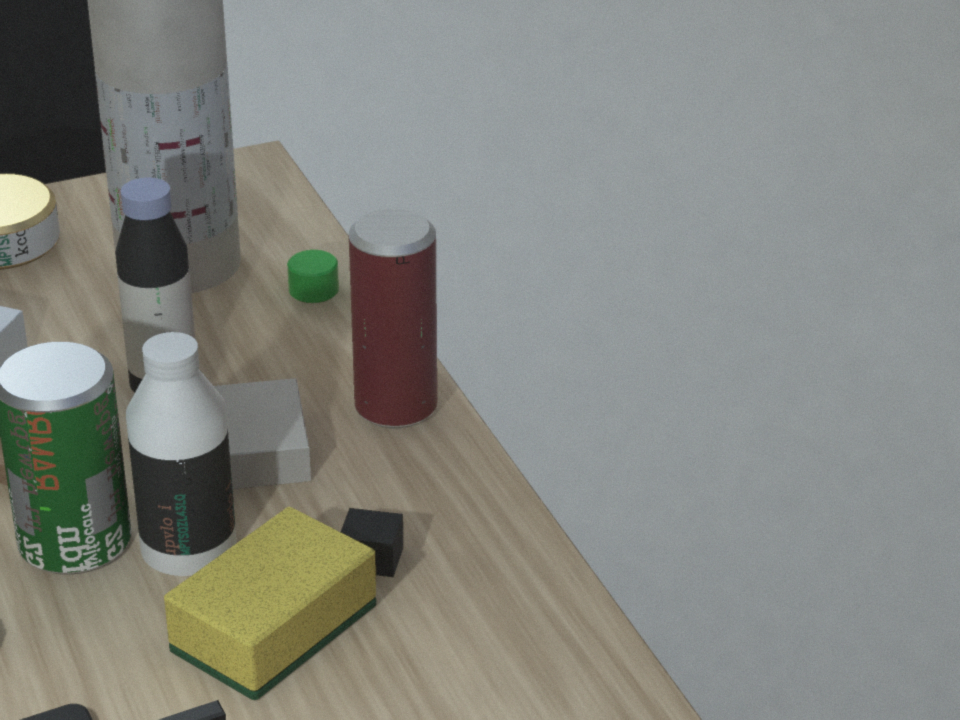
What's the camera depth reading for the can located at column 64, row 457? Estimated at 1.13 m.
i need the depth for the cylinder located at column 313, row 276 1.41 m or so.
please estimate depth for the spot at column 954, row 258 Roughly 2.72 m from the viewpoint.
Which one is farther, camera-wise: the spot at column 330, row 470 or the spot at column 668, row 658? My answer is the spot at column 668, row 658.
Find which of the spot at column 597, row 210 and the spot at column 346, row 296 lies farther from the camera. The more distant is the spot at column 597, row 210.
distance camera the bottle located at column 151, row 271 It's roughly 1.28 m from the lens.
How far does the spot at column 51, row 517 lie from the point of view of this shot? It's about 1.16 m away.
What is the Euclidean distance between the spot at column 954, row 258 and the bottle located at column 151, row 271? They're about 1.67 m apart.
